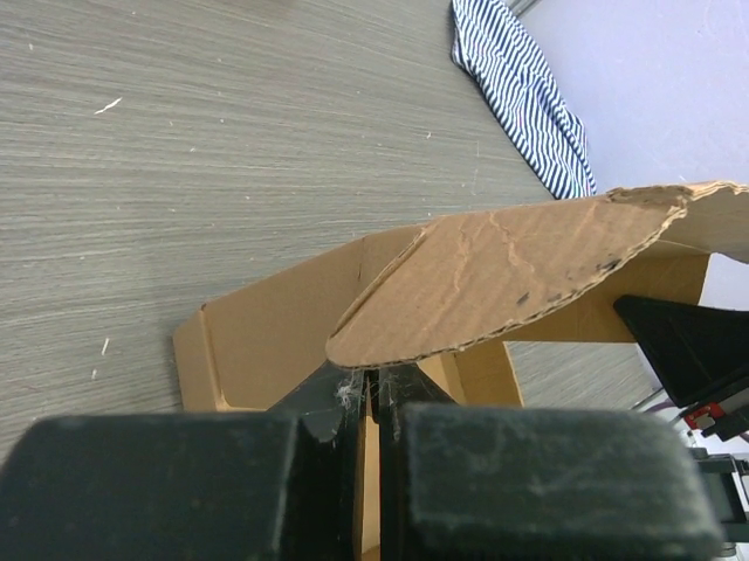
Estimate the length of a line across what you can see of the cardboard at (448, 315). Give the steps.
Actual span ≈ 33.1 cm
Edges: (177, 358), (703, 276)
Span in the image = √((703 - 177)² + (358 - 276)²) = 532 px
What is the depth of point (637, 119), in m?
0.731
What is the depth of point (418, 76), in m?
0.576
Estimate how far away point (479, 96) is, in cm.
65.5
